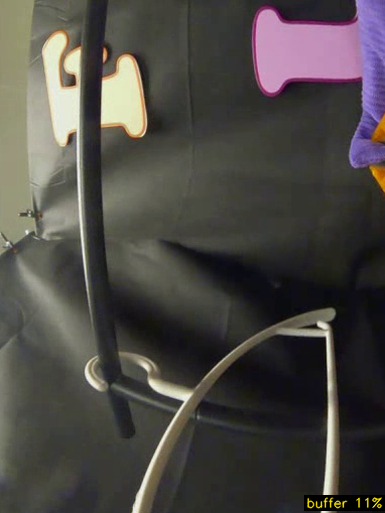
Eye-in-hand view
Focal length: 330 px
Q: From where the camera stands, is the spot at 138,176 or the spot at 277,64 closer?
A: The spot at 277,64
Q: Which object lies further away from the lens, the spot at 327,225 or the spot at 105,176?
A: The spot at 105,176
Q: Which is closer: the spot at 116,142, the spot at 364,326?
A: The spot at 364,326
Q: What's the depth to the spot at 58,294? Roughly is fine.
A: 557mm
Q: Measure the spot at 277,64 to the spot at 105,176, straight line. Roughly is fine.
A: 452mm
